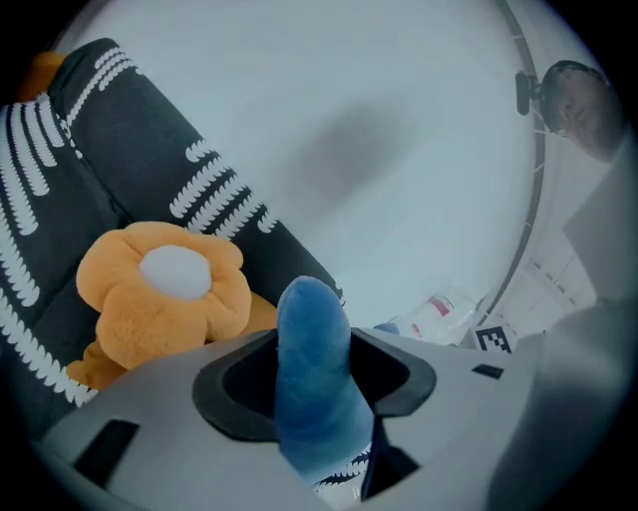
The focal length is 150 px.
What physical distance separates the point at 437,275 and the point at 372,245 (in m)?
0.61

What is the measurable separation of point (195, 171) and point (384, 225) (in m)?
0.62

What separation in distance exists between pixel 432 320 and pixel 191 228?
131.0 centimetres

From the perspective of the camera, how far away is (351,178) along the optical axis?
42.6cm

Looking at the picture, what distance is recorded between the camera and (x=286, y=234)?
1.510ft

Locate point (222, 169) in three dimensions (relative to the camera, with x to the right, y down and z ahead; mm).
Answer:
(-235, -225, 320)

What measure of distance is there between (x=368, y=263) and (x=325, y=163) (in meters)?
0.43

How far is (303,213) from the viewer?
464 millimetres

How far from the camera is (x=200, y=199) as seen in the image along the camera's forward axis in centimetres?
31.1

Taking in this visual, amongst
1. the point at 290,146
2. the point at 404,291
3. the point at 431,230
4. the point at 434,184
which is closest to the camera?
the point at 290,146

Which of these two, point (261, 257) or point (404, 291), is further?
point (404, 291)

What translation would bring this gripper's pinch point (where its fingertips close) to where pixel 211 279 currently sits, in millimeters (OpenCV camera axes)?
(-191, -12, 128)

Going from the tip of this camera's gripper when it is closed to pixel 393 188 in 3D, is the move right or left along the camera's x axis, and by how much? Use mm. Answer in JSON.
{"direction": "right", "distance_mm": 264}

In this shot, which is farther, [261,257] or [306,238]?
[306,238]

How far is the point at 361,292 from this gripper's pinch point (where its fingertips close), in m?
0.67

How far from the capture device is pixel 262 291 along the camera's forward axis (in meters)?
0.47

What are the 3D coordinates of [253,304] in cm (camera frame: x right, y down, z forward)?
(-17.2, 13.6, 39.9)

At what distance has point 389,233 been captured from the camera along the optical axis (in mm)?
562

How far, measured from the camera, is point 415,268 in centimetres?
71.5

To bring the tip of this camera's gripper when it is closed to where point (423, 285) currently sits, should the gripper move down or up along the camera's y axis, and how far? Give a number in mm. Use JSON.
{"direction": "down", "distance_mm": 130}

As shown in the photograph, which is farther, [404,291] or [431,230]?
[404,291]

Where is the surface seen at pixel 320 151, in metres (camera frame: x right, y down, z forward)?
(0.016, -0.295, 0.370)

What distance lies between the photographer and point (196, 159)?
275 millimetres

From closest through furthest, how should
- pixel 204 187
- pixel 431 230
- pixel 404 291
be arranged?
pixel 204 187
pixel 431 230
pixel 404 291

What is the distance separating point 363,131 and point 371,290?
0.68 metres

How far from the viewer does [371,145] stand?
1.232 feet

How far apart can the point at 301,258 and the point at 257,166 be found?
31.2 cm
